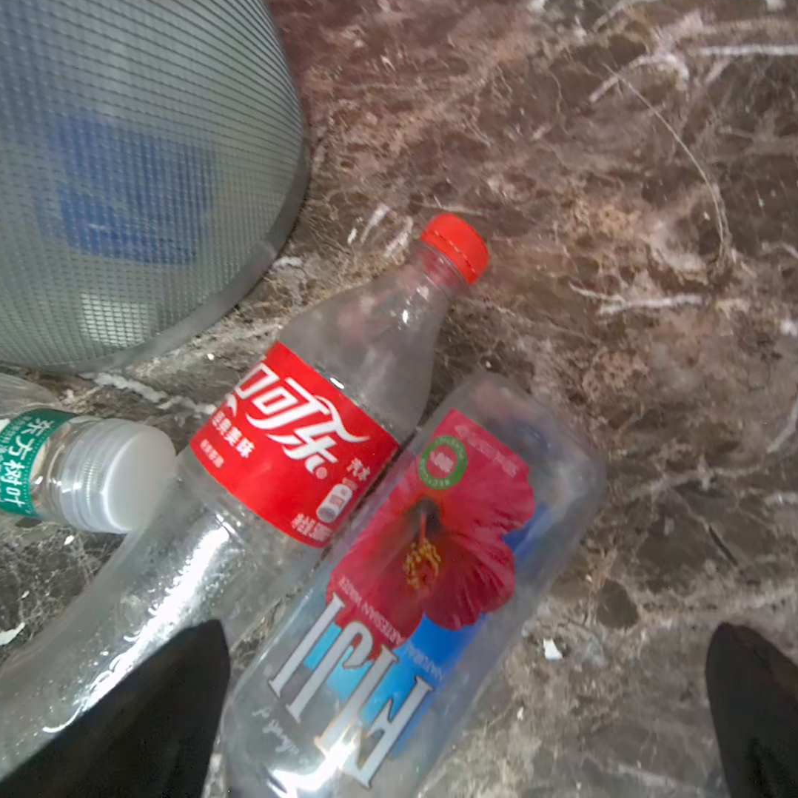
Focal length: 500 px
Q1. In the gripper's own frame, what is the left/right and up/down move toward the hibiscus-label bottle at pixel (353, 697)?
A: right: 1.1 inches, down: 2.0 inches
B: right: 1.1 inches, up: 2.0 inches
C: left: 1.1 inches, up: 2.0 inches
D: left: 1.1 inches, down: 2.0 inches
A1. D: left: 1.1 inches, down: 2.0 inches

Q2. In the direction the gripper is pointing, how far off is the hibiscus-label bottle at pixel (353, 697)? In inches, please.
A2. 0.9 inches

